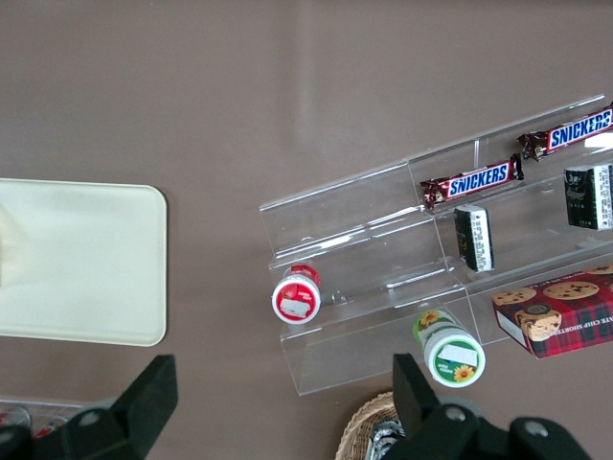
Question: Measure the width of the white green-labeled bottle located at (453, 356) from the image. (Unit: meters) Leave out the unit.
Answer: 0.048

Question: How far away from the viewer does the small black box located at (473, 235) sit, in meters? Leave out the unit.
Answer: 0.436

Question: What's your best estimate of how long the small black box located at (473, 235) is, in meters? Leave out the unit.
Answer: 0.078

